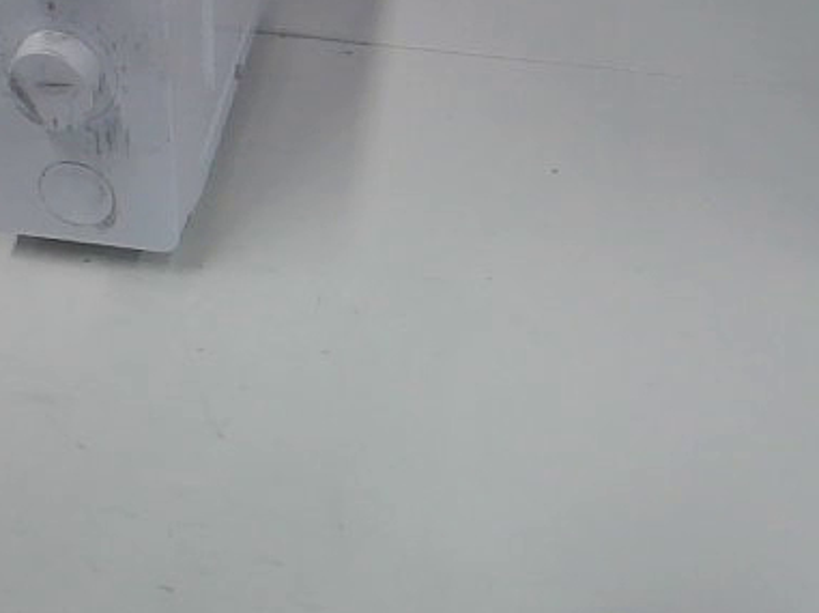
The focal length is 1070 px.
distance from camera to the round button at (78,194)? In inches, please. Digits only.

19.7

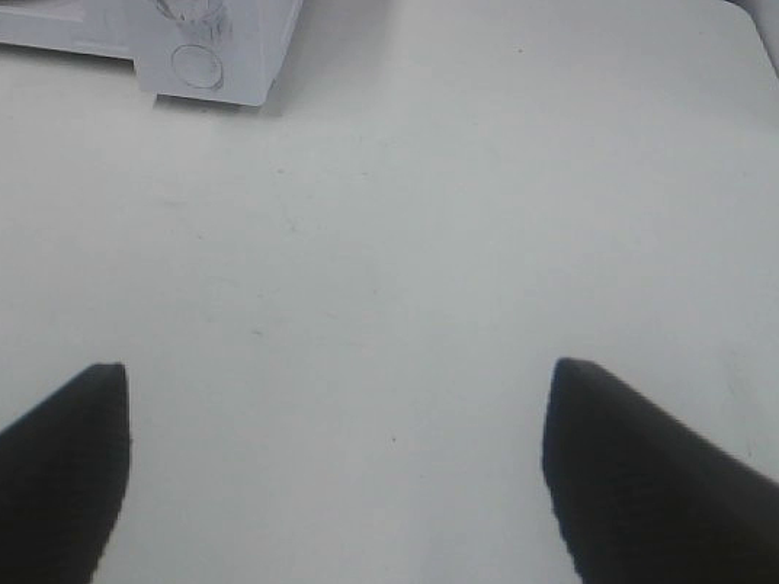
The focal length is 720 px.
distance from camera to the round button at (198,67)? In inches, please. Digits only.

19.7

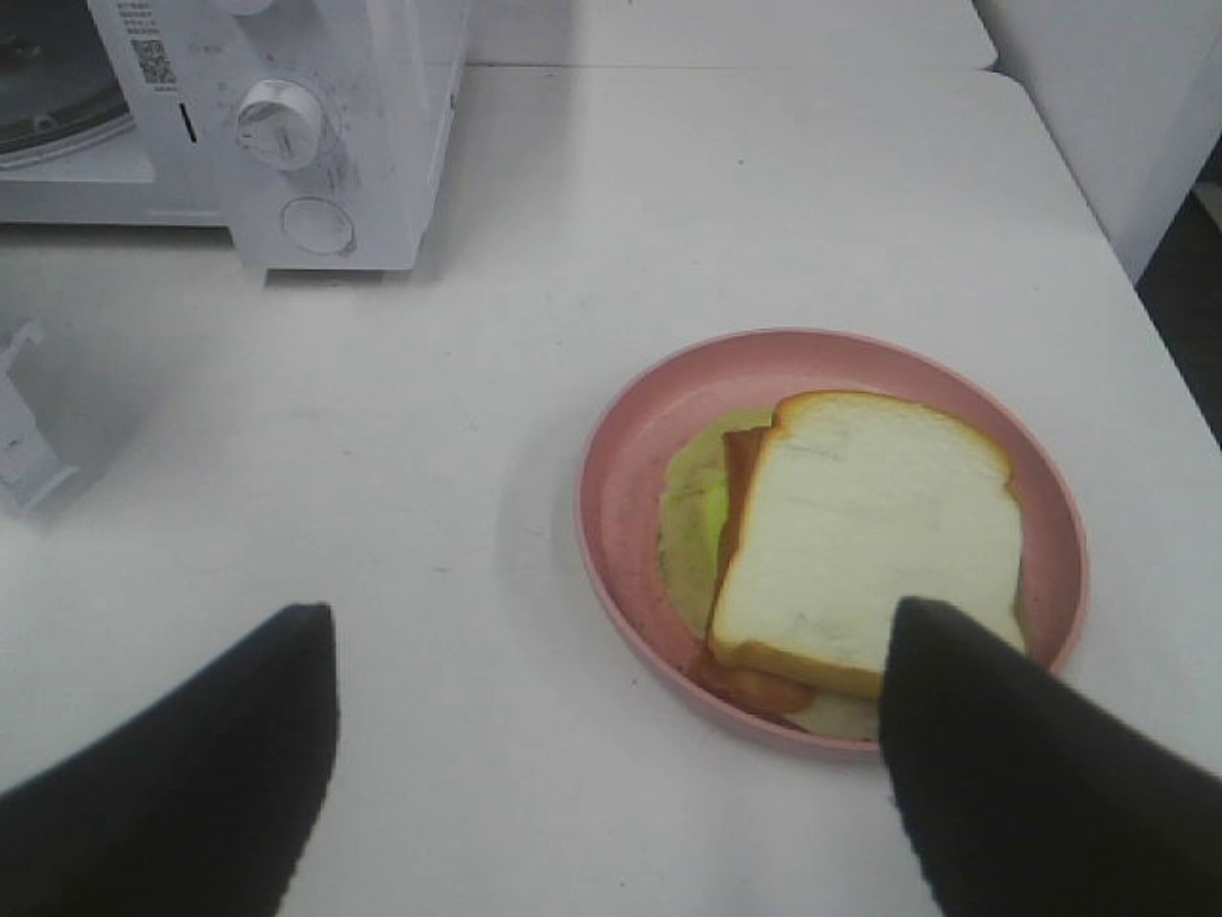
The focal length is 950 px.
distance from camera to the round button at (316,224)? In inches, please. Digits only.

19.3

